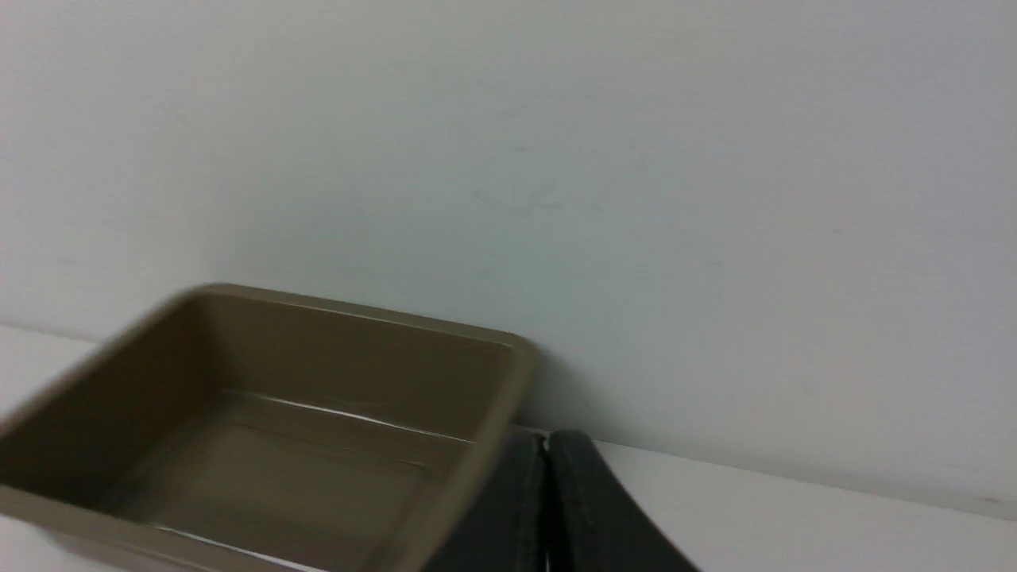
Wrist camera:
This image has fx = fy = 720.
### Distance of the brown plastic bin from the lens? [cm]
56.5 cm.

